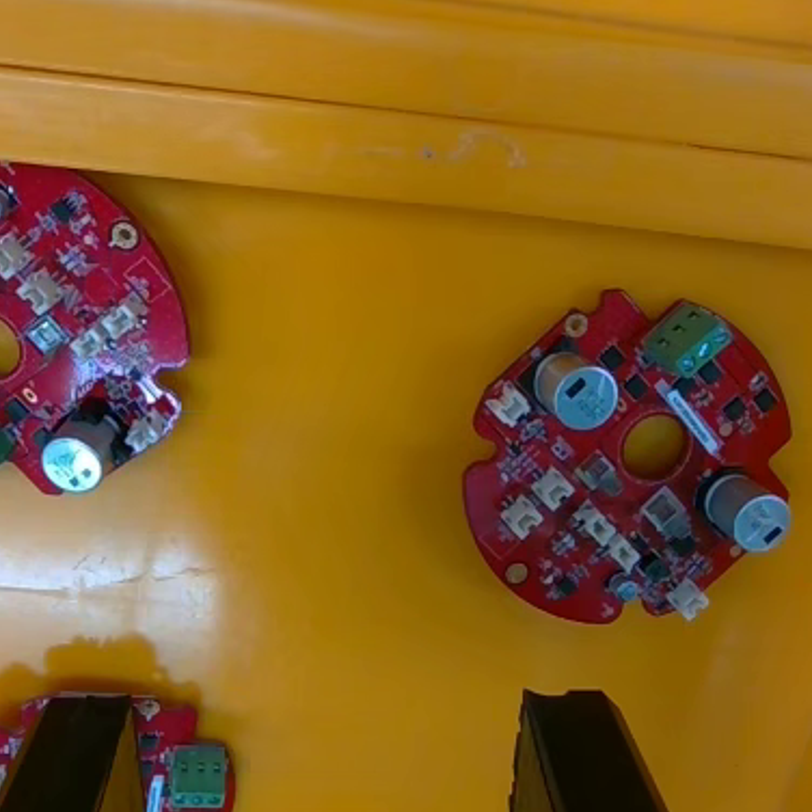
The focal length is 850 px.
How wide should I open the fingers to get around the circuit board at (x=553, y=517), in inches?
about 3.6 inches

